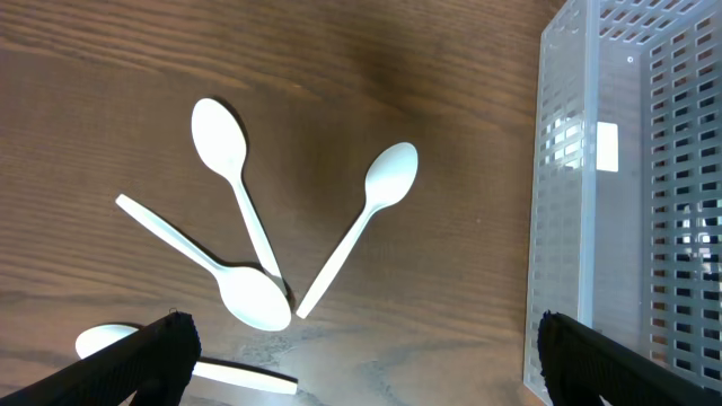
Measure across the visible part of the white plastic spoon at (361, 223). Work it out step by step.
Real size ~ 16.6 cm
Edge pixels: (306, 316), (410, 144)
Apparent size = sqrt((410 - 306)**2 + (316 - 144)**2) = 201 px
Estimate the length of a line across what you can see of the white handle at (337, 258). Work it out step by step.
Real size ~ 10.2 cm
Edge pixels: (300, 317), (369, 209)
Apparent size = sqrt((369 - 300)**2 + (317 - 209)**2) = 128 px
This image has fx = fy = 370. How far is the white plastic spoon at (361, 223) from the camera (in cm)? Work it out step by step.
Distance from the camera = focal length * real size / apparent size = 370 * 16.6 / 201 = 30.6 cm
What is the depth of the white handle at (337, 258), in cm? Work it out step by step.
Distance from the camera = focal length * real size / apparent size = 370 * 10.2 / 128 = 29.5 cm
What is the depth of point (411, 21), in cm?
33.2
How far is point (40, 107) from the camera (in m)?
0.293
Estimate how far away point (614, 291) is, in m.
0.315
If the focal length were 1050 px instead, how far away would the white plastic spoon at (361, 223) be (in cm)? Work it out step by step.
Distance from the camera = focal length * real size / apparent size = 1050 * 16.6 / 201 = 86.7 cm
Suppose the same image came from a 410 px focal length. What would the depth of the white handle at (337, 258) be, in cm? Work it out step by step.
Distance from the camera = focal length * real size / apparent size = 410 * 10.2 / 128 = 32.7 cm
